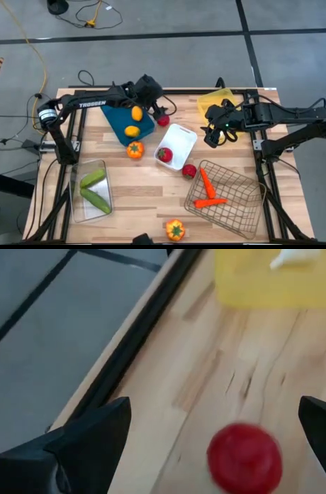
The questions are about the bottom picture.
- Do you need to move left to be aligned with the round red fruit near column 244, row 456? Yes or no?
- No
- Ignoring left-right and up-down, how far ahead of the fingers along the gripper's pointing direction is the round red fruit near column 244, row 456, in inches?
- 2.3 in
